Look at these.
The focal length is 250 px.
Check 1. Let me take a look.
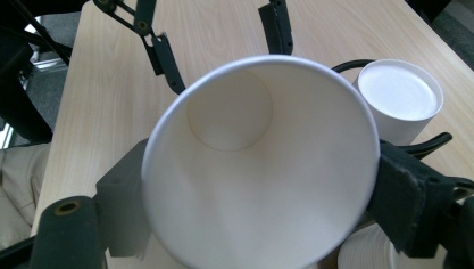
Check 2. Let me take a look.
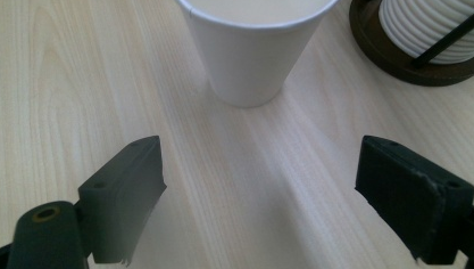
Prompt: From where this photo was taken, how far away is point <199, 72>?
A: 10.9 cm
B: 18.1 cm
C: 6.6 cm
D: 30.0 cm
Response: B: 18.1 cm

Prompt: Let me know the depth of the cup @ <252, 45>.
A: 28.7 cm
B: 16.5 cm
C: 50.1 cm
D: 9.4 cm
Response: D: 9.4 cm

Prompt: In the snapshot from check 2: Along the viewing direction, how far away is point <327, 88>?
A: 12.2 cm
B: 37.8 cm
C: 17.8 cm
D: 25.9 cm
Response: C: 17.8 cm

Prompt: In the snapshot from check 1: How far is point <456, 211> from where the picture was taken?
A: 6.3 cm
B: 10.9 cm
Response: A: 6.3 cm

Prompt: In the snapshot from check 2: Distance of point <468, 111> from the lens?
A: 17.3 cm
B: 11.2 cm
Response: A: 17.3 cm

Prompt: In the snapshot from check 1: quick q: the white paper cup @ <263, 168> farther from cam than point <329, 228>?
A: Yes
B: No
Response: A: Yes

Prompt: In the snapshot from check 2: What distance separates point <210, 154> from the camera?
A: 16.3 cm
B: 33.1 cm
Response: A: 16.3 cm

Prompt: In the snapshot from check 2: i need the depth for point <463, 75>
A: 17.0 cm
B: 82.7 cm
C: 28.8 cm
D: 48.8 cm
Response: A: 17.0 cm

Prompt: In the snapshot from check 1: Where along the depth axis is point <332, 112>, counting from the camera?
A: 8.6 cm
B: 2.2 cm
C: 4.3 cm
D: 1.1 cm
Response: A: 8.6 cm

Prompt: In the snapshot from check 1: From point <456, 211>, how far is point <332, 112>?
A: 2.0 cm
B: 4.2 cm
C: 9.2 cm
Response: B: 4.2 cm

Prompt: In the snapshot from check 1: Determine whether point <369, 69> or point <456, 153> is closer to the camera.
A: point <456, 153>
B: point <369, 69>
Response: B: point <369, 69>

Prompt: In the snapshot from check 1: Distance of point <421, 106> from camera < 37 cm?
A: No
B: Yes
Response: B: Yes

